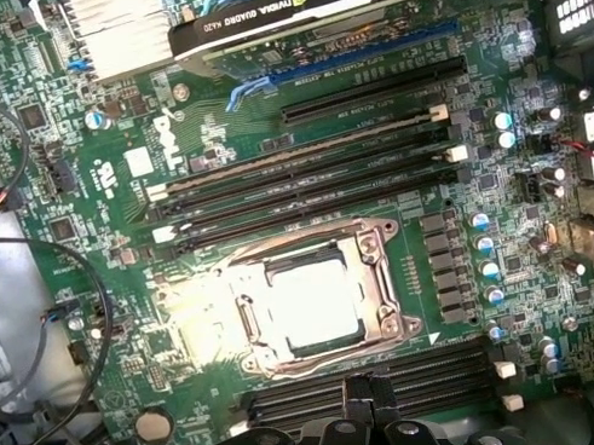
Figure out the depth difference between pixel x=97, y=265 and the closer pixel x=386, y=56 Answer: 3.5 cm
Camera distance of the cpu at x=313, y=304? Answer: 24.8 cm
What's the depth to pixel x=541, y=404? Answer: 25.0 cm
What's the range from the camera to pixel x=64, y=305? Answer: 26.0 cm
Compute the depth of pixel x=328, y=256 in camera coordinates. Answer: 24.5 cm
